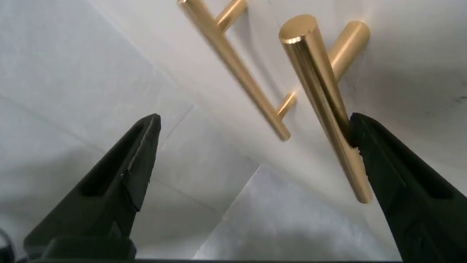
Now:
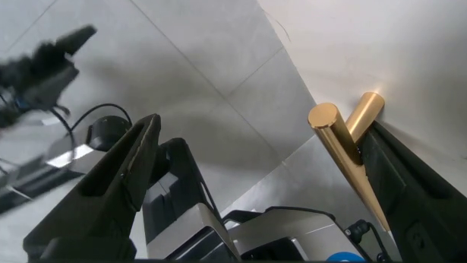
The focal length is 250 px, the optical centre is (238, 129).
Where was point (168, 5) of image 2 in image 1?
[44, 87]
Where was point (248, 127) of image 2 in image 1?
[176, 192]
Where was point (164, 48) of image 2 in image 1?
[49, 133]
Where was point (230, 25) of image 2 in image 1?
[129, 95]
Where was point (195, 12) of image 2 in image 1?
[82, 88]
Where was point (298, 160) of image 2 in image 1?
[238, 212]
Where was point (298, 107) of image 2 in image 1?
[225, 159]
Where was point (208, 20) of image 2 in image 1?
[101, 94]
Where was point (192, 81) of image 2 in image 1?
[96, 162]
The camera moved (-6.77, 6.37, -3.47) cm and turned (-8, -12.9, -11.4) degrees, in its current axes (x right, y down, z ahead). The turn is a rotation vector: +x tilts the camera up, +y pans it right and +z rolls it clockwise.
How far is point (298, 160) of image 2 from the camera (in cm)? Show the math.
Same point in image 1: (238, 212)
Lens distortion: small
With the camera's turn undone = (238, 212) rotated by (8, 12.9, 11.4) degrees = (281, 180)
Parallax in y = 180 - 160 = 20 px
Pixels from centre = 180 - 129 = 51 px
Depth = (focal length · move down - pixels from centre · move ahead) / parallax = (250 · 6.37 - 51 · (-3.47)) / 20 = (1592.5 - (-176.97)) / 20 = 1769.47 / 20 = 88.5 cm
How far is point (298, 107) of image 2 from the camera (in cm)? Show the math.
Same point in image 1: (225, 159)
Lens distortion: small
With the camera's turn undone = (225, 159) rotated by (8, 12.9, 11.4) degrees = (279, 127)
Parallax in y = 127 - 107 = 20 px
Pixels from centre = 127 - 129 = -2 px
Depth = (focal length · move down - pixels from centre · move ahead) / parallax = (250 · 6.37 - (-2) · (-3.47)) / 20 = (1592.5 - 6.94) / 20 = 1585.56 / 20 = 79.3 cm
